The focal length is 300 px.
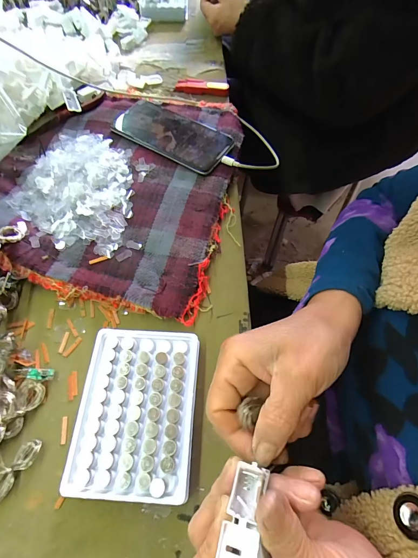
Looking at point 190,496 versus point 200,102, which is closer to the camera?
point 190,496

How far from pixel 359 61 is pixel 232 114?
0.674 feet

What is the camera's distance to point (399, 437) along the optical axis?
8.67 inches

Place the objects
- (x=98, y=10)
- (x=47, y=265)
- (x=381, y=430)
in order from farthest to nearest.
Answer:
(x=98, y=10)
(x=47, y=265)
(x=381, y=430)

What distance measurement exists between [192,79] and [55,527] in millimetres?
589

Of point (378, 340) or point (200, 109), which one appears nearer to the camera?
point (378, 340)

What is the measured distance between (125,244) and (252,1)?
485 mm

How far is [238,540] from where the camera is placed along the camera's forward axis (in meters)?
0.153

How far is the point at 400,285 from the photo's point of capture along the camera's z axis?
22.7 cm

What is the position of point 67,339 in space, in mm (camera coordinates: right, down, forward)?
(-139, 60, 301)

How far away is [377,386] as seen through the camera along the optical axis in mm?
240

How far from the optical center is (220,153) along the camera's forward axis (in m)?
0.392

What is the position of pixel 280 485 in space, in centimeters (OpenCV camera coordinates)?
(3.9, 11.3, 16.7)

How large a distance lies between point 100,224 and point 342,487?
1.224 ft

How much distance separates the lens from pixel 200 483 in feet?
0.804

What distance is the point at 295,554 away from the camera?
0.487 ft

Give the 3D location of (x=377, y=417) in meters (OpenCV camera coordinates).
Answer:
(0.131, 0.108, 0.238)

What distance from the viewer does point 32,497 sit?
0.241 metres

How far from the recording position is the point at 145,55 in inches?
22.13

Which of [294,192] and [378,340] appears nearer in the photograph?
[378,340]

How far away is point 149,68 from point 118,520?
0.641 m

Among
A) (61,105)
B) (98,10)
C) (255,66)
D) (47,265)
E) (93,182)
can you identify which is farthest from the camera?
(98,10)

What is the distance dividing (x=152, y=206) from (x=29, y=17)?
47.9 cm
